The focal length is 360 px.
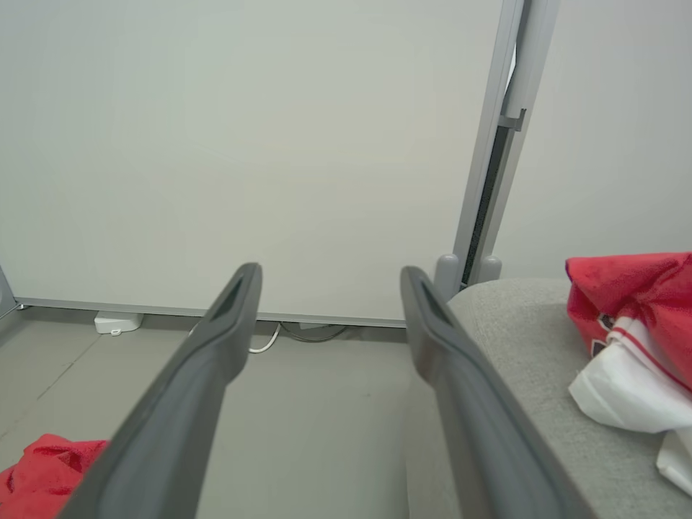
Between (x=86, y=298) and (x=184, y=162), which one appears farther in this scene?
(x=86, y=298)

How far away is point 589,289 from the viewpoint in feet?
0.806

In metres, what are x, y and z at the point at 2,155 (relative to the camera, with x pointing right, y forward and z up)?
(-0.626, 0.598, 0.190)

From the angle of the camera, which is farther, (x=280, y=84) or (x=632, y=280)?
(x=280, y=84)

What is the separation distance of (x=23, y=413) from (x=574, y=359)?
2.738 ft

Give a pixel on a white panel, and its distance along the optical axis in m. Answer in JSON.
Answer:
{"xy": [200, 145], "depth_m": 0.586}

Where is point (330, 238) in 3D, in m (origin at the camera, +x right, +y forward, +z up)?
(-0.031, 0.664, 0.039)

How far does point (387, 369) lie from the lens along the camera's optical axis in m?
0.734

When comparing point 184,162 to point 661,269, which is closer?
point 661,269

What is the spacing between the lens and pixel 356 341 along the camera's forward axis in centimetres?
80.3

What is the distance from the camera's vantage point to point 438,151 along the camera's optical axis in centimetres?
58.5

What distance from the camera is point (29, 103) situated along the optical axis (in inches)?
21.84

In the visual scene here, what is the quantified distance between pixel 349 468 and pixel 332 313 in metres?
0.293

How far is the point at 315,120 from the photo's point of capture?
564 millimetres

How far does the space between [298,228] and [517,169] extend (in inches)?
15.35

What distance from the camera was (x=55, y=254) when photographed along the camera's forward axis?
693 mm

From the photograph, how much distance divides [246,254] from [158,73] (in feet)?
1.093

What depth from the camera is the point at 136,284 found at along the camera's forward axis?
0.723 metres
